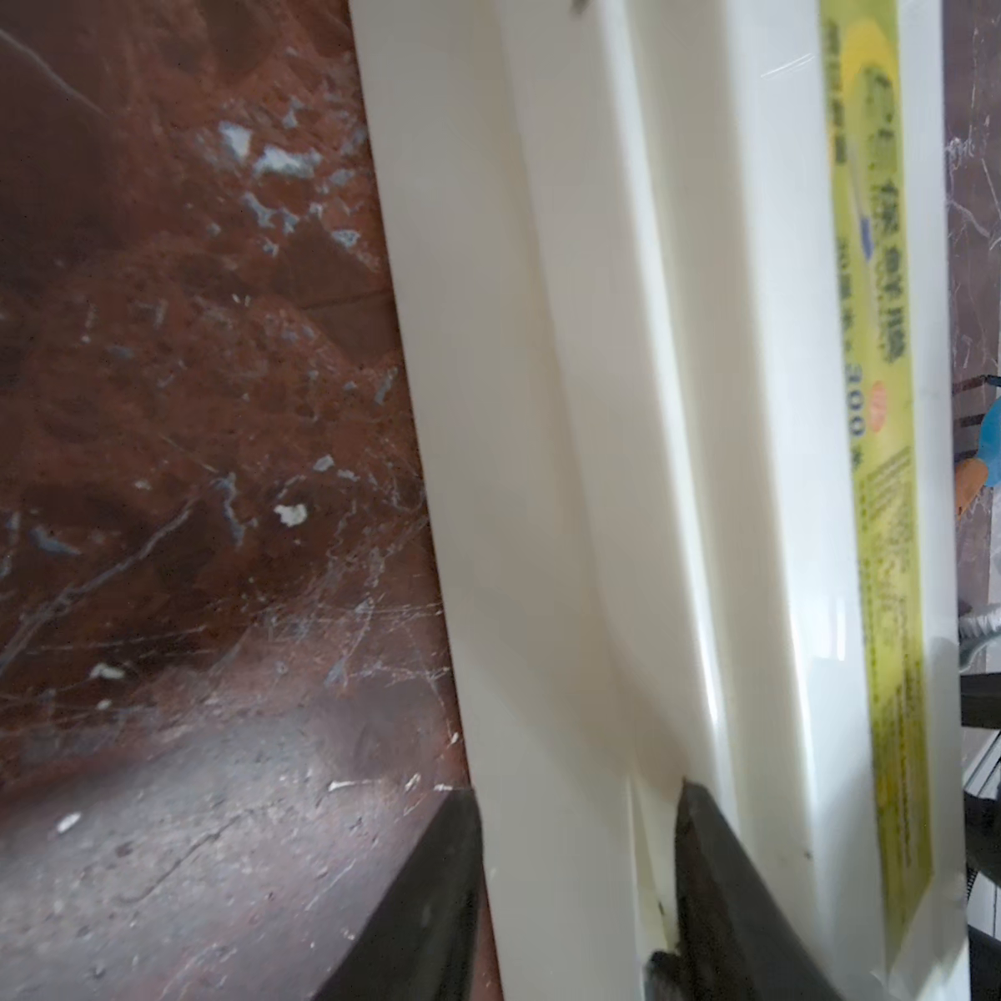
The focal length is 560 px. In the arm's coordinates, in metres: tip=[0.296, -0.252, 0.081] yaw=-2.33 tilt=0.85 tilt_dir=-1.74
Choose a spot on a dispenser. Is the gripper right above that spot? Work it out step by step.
Dispenser: at (759, 433)
Going straight down, the gripper lands at: (396, 699)
Gap right in the image ≈ 0.011 m
Gap up in the image ≈ 0.060 m
Image right, in the arm's axes = (cos(yaw), sin(yaw)) = (cos(-2.33), sin(-2.33)) = (-0.688, -0.725)
Image up, in the arm's axes = (-sin(yaw), cos(yaw)) = (0.725, -0.688)
Move = gap right × image right + gap up × image up = 0.011 × (-0.688, -0.725) + 0.060 × (0.725, -0.688) = (0.036, -0.049) m
Target = tip + move = (0.296, -0.252) + (0.036, -0.049) = (0.332, -0.301) m
Distance to move = √(0.036² + (-0.049)²) = 0.061 m
Lined up (within 0.02 m)? 0.061 ≥ 0.02, so no
